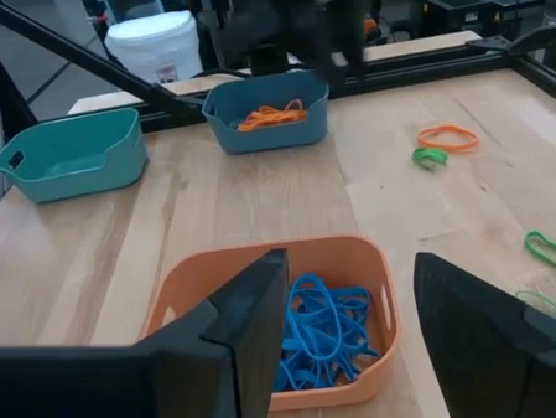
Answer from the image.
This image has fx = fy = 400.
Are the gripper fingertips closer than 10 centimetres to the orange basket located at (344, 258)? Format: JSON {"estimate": false}
